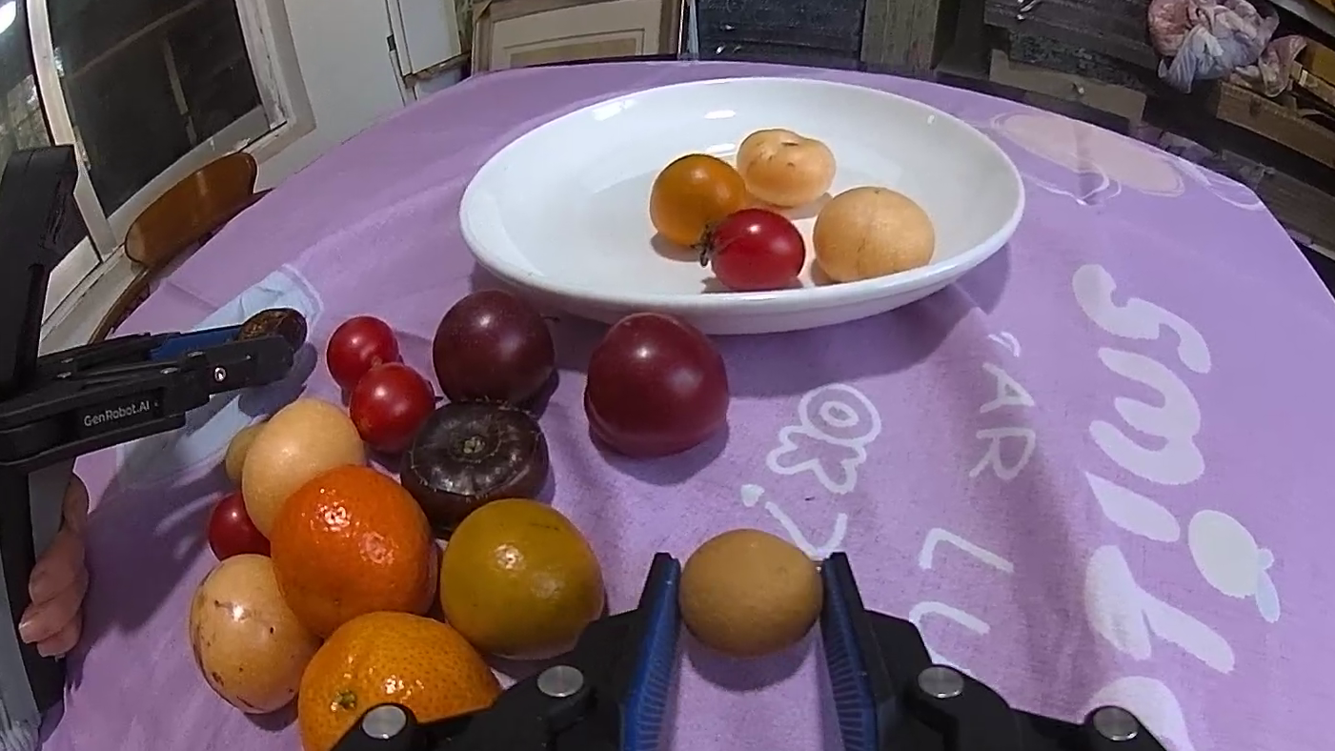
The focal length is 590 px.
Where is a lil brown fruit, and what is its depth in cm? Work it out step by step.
Position in the image: (750, 592)
Edge pixels: (751, 529), (751, 656)
Apparent span = 656 − 529 = 127 px
Actual span ≈ 2.6 cm
Depth = focal length × actual span ÷ apparent span = 590 × 2.6 ÷ 127 = 12.1 cm
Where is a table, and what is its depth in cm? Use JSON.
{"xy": [1091, 411], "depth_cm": 17.9}
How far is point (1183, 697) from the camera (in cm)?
10.9
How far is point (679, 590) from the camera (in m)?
0.118
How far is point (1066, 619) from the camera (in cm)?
12.2
